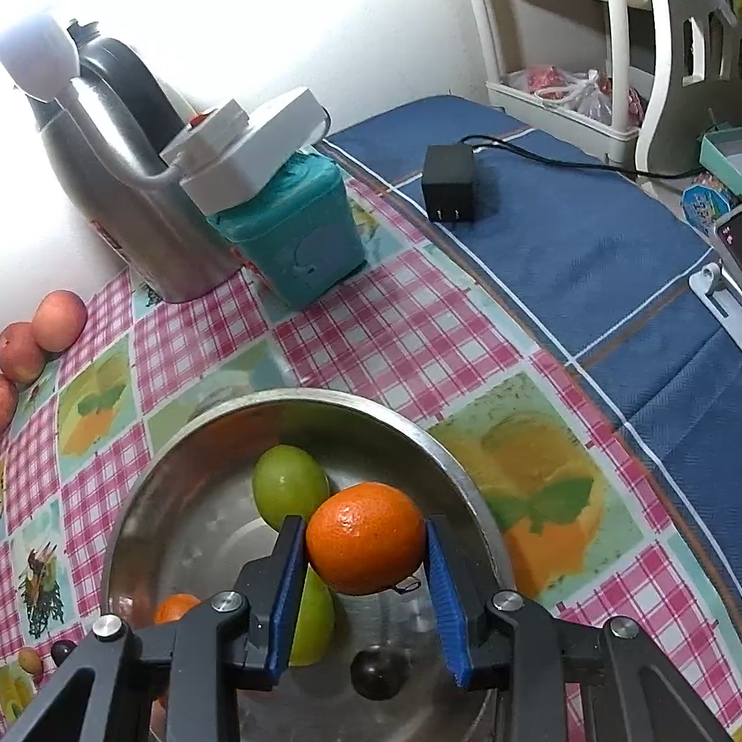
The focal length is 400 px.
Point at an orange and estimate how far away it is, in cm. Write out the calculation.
Location: (364, 536)
Endpoints: (312, 566), (420, 512)
Size in pixels = √((420 - 312)² + (566 - 512)²) = 121 px
Actual size ≈ 3.4 cm
Depth = focal length × actual size / size in pixels = 400 × 3.4 / 121 = 11.2 cm
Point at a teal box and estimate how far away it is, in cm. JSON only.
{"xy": [296, 231], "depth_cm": 22.0}
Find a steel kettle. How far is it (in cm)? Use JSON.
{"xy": [155, 228], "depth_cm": 25.7}
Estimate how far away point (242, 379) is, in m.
0.268
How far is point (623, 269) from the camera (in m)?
0.219
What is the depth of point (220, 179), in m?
0.181
